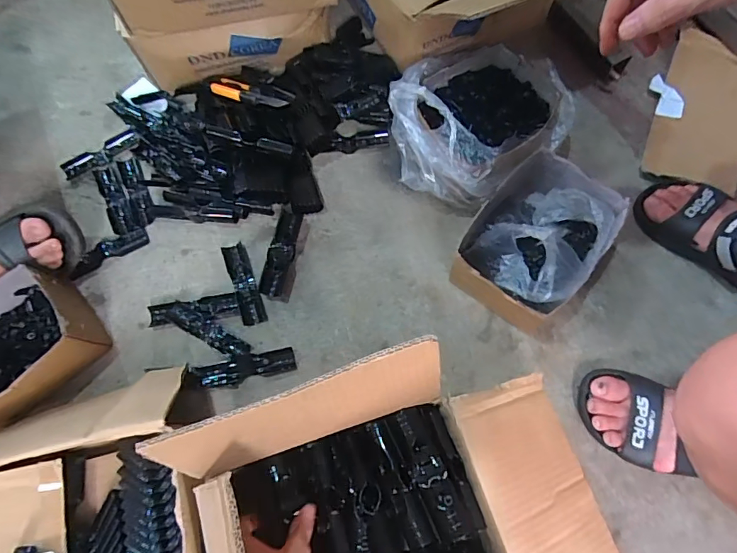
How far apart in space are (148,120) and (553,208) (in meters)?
0.66

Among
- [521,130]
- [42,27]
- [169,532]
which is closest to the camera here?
[169,532]

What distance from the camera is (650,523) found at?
0.56 metres

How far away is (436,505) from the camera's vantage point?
18.26 inches

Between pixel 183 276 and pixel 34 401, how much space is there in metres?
0.25

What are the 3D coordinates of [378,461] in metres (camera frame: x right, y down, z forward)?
(0.010, 0.199, 0.494)

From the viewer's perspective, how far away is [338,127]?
29.15 inches

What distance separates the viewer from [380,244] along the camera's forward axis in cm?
69.5

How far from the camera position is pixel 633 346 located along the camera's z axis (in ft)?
2.08

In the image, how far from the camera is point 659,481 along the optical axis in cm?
57.0

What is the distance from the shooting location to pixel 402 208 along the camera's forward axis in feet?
2.34

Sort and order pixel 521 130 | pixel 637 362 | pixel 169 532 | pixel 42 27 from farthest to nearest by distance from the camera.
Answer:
pixel 42 27, pixel 521 130, pixel 637 362, pixel 169 532

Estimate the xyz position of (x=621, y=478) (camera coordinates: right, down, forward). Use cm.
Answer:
(31.6, 25.3, 57.3)

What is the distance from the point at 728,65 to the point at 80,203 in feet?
3.60

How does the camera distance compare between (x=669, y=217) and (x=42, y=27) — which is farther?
(x=42, y=27)

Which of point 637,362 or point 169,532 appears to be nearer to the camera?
point 169,532

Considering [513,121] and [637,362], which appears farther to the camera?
[513,121]

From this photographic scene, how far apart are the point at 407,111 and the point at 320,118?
138mm

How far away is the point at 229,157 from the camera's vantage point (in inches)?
27.55

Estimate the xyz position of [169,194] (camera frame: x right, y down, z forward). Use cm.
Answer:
(-30.5, -12.5, 70.4)

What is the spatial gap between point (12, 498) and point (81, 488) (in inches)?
3.15

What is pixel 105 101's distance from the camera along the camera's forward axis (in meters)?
0.80

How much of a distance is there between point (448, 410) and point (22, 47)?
0.99m
